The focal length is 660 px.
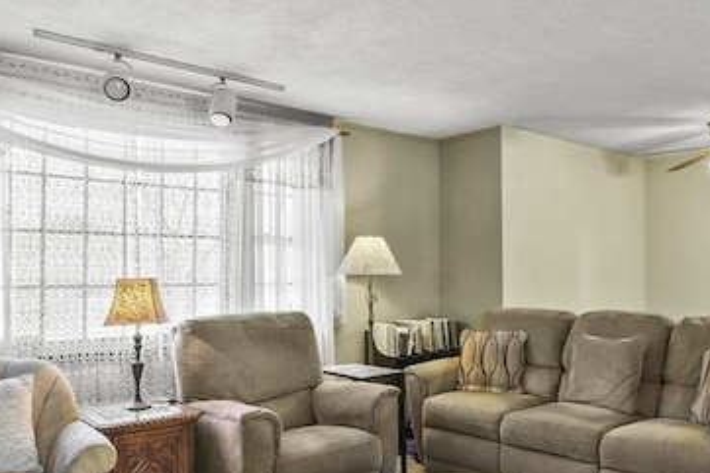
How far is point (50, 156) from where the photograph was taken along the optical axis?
12.1ft

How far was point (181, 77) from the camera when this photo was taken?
3.91 metres

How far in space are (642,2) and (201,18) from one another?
1896 millimetres

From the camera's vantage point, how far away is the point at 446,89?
159 inches

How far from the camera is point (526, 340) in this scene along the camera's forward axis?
417 centimetres

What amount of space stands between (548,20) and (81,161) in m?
2.50

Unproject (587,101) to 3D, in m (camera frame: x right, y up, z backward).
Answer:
(1.54, 0.89, -4.26)

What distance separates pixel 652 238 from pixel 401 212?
276 cm

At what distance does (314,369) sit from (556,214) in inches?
102

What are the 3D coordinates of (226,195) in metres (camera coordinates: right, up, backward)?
(-0.80, 0.25, -4.33)

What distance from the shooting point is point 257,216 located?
4.43 meters

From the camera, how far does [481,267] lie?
5.09 meters

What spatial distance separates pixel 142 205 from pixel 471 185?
8.17 ft

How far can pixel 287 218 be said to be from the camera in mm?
4600

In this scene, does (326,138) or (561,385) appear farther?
(326,138)

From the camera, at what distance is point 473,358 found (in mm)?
4242

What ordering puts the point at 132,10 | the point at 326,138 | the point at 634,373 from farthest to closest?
the point at 326,138 → the point at 634,373 → the point at 132,10

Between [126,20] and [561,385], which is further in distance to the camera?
[561,385]

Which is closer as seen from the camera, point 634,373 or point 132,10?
point 132,10

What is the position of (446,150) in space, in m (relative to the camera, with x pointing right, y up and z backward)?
(0.77, 0.71, -5.48)

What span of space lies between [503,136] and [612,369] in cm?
211

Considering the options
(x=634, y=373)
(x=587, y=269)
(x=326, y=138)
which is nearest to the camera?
(x=634, y=373)

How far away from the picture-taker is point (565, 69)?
3618 millimetres
